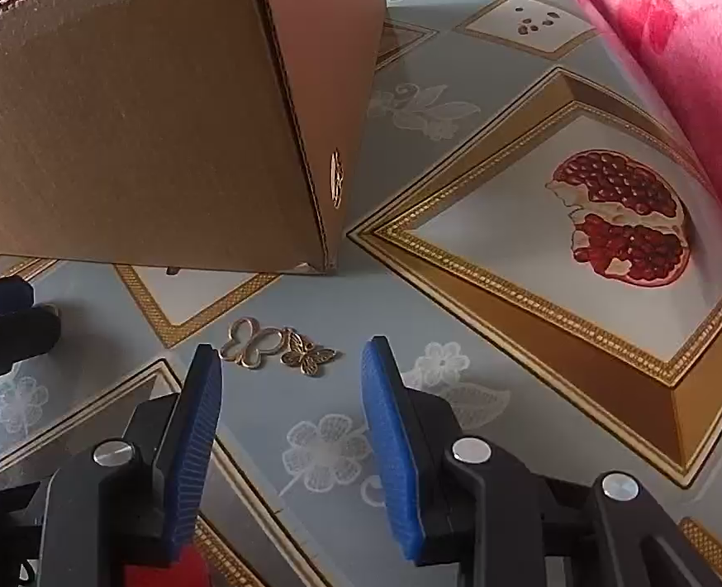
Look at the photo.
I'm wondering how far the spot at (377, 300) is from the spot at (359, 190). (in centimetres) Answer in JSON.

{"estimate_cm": 5.1}

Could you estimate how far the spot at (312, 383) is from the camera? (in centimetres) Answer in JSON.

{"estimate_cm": 14.3}

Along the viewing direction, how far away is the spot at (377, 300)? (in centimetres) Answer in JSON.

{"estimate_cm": 15.7}

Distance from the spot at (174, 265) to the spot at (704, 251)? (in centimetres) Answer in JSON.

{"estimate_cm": 18.7}

